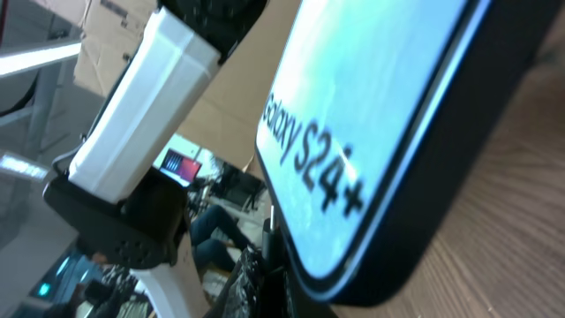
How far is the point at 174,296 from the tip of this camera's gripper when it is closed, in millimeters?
309

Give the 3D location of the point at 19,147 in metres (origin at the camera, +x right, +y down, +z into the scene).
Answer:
(-3.665, -0.145, 3.996)

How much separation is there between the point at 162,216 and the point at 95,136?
0.103m

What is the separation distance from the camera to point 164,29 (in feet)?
0.639

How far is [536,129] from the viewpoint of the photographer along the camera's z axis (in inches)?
11.07

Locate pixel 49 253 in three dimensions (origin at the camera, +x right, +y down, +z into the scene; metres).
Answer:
(-3.887, 1.615, 4.789)

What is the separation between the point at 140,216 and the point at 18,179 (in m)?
5.840

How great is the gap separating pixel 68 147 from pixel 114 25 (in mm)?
4528

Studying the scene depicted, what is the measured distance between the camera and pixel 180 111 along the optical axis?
23.2cm

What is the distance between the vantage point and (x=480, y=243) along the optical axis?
277 mm

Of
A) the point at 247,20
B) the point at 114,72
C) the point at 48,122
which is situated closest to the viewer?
the point at 247,20

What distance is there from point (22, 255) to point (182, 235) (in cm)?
609.7

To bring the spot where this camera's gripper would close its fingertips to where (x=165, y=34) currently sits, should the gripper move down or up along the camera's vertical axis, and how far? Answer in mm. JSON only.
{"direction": "up", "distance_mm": 120}

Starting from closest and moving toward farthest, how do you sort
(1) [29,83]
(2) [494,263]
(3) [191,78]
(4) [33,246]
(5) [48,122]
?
(3) [191,78]
(2) [494,263]
(1) [29,83]
(5) [48,122]
(4) [33,246]

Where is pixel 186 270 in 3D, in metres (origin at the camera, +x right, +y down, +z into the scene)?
(-0.114, 0.138, 0.348)

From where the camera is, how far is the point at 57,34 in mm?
3385

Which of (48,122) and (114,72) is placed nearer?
(114,72)

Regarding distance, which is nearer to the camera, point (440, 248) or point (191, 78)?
point (191, 78)

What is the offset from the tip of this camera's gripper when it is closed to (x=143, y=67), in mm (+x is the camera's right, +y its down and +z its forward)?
(-100, -101, 115)

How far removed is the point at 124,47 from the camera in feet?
2.666

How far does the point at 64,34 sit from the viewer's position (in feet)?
11.132

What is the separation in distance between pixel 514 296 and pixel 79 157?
388 millimetres

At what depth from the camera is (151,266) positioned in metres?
0.296

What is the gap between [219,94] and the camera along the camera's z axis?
2.794ft

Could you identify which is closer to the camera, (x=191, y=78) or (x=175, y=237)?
(x=191, y=78)

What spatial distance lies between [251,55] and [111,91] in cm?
60.9

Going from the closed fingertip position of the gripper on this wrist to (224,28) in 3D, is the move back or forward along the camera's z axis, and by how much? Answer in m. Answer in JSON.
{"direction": "forward", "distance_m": 0.098}
